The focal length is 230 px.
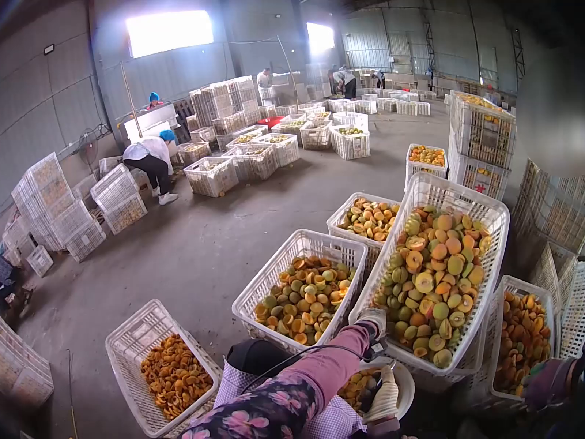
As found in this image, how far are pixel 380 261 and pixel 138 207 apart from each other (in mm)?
2436

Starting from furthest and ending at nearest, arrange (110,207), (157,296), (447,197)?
1. (110,207)
2. (157,296)
3. (447,197)

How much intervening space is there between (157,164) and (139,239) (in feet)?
2.844

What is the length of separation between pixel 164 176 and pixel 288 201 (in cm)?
147.4

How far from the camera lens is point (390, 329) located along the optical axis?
23.88 inches

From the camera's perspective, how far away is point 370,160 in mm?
2342

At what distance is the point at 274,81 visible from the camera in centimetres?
468.0

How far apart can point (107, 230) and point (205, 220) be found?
156.3cm

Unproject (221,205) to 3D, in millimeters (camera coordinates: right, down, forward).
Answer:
(-653, -130, 2004)

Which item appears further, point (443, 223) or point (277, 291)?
point (277, 291)

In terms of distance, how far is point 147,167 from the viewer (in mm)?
2179

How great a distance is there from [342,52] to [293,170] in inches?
404.97

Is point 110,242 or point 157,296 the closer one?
point 157,296

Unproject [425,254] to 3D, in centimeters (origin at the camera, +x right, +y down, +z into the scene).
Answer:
(42.4, 10.7, 61.4)

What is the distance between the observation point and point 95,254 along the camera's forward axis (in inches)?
64.52

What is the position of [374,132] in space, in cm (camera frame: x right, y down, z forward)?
(123.5, -129.2, 301.8)

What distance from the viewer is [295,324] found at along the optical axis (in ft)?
2.580

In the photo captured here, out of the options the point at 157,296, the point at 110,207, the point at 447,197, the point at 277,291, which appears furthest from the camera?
the point at 110,207

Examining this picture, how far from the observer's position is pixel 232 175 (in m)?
2.183

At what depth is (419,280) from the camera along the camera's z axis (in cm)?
57.4

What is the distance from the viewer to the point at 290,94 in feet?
15.264

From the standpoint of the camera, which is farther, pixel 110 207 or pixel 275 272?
pixel 110 207

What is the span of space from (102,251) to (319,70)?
24.562ft
